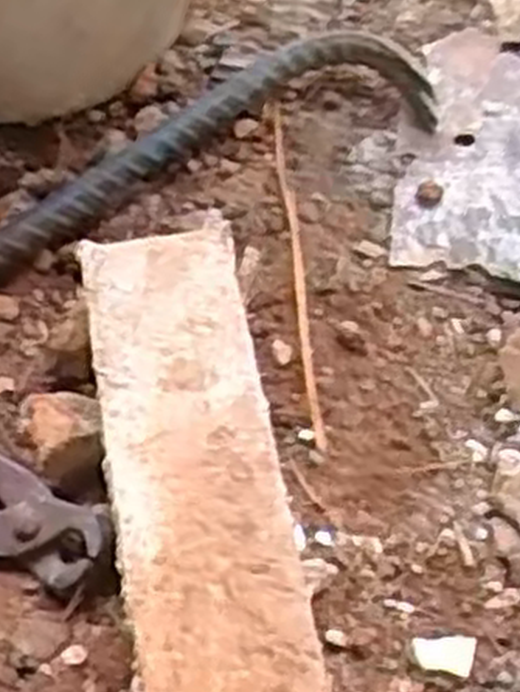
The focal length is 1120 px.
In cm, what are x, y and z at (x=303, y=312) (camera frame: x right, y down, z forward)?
(1.8, -1.3, 46.4)

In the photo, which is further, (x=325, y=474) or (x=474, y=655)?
(x=325, y=474)

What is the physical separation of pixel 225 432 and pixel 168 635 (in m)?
0.073

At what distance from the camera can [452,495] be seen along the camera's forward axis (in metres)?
0.413

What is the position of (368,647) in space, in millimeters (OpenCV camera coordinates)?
(37, 103, 378)

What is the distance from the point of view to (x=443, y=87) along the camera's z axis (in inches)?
21.21

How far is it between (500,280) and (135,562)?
0.198 m

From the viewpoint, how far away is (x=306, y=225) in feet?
1.613

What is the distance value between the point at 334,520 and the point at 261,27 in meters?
0.286

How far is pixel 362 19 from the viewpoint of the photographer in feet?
1.948

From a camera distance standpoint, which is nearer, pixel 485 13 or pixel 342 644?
pixel 342 644

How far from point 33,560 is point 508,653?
169mm

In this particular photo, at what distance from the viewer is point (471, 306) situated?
17.99 inches

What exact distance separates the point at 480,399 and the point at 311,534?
88 millimetres

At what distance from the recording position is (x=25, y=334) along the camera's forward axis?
472 millimetres

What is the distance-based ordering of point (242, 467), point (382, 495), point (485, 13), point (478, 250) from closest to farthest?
point (242, 467) → point (382, 495) → point (478, 250) → point (485, 13)

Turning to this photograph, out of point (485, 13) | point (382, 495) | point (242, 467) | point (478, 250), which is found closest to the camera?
point (242, 467)

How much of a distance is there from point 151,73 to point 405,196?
0.470ft

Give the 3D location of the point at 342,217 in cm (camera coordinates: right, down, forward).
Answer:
(3.5, -5.5, 49.1)

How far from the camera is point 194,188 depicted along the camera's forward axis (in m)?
0.516

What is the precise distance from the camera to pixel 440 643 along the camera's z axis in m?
0.376

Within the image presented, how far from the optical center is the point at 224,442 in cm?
37.4
